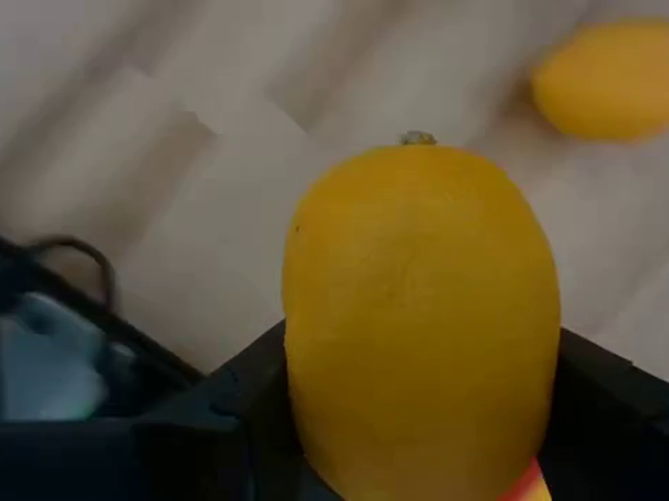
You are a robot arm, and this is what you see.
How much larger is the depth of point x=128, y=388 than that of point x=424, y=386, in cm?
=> ~14.7 cm
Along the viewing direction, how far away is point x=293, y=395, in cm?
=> ~7.8 cm
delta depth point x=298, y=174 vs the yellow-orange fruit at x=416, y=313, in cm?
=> ~15.7 cm
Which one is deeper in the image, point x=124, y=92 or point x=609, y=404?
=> point x=124, y=92
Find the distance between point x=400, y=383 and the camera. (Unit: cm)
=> ~7.0 cm
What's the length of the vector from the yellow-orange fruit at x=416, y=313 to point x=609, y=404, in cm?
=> ~3.1 cm
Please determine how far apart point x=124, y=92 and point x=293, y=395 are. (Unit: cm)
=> ~18.7 cm
